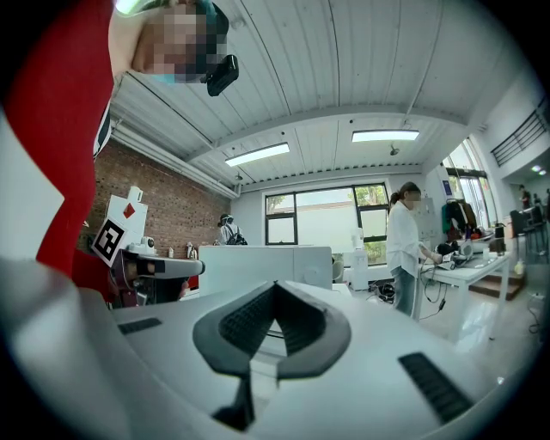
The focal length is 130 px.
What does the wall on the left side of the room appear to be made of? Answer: Reddish-brown brick
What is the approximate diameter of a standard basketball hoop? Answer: About 46 centimetres (18 inches)
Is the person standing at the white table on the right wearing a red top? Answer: No, that person is wearing a white top.
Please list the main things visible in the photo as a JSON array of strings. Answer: ["black gripper jaws", "person in red and white clothing", "person in a white top", "white table", "windows", "ceiling lights", "brick wall", "black-and-white square marker", "cables"]
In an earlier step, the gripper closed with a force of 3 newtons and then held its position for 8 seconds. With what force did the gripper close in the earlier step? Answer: The gripper closed with a force of 3 newtons.
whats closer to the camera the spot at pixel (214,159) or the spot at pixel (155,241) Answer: It's the spot at pixel (155,241).
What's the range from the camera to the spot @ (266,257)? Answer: It's 1.1 ft away.
